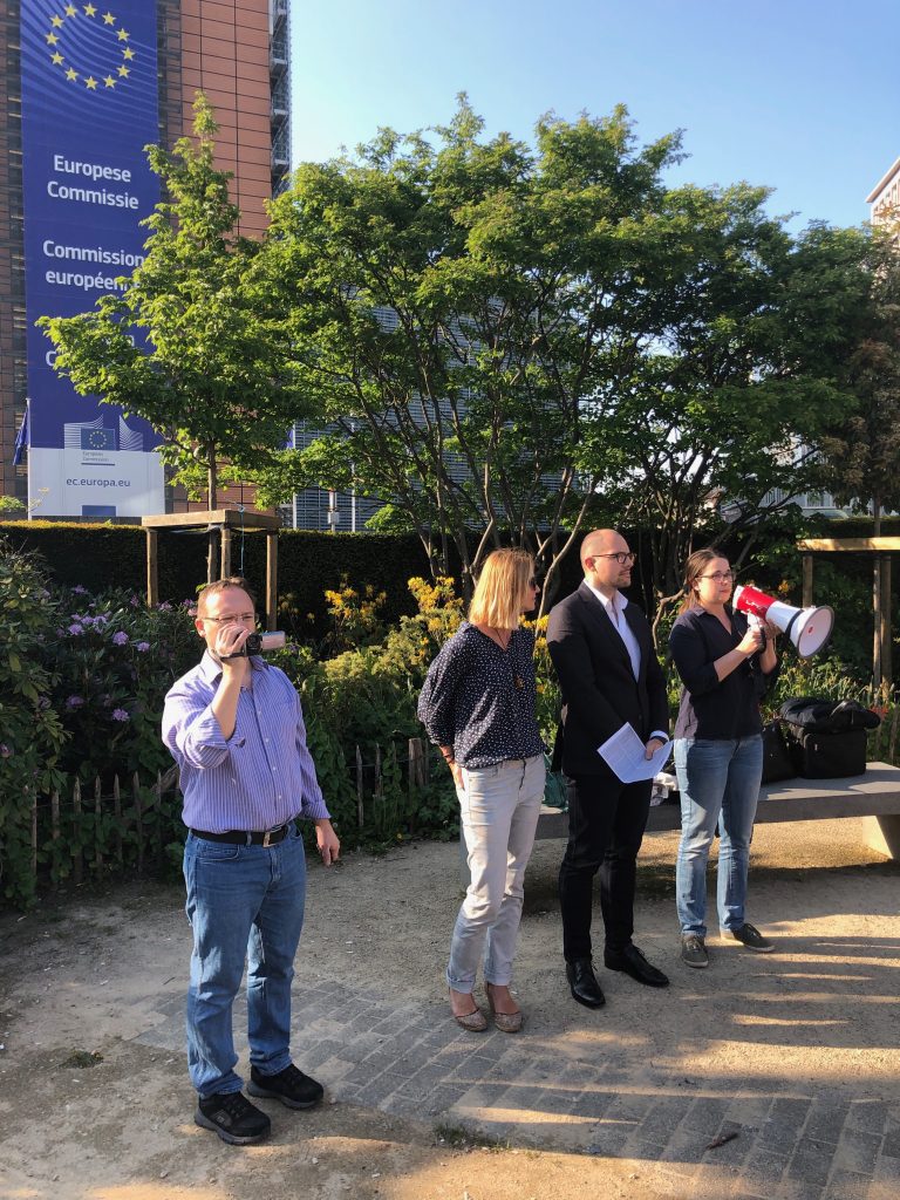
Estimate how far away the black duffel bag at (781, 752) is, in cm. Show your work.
Endpoints: (774, 719), (780, 782)
Real size ≈ 36.1 cm
Size in the image = sqrt((780 - 774)^2 + (782 - 719)^2) = 63 px
Focal length ≈ 880 px
Distance from the camera = focal length * real size / size in the image = 880 * 36.1 / 63 = 504.3 cm
